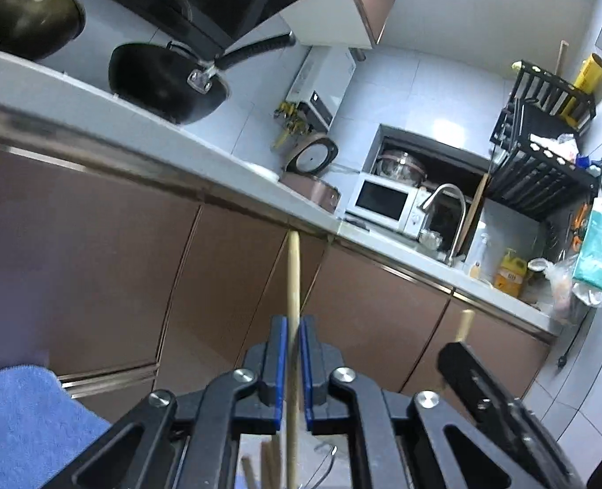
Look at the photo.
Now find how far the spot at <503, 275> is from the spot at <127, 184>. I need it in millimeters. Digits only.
1420

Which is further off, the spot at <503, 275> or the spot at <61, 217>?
spot at <503, 275>

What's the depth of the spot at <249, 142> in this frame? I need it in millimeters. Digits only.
1199

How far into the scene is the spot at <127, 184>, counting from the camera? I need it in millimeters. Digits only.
269

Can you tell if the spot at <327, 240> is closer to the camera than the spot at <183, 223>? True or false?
false

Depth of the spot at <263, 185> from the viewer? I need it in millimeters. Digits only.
487

